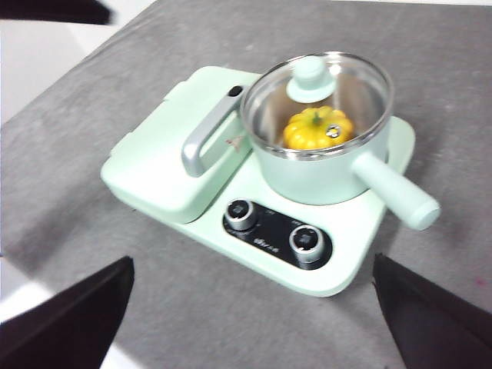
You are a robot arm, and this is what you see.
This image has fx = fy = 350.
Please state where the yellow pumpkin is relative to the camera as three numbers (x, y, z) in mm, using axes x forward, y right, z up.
(393, 79, 64)
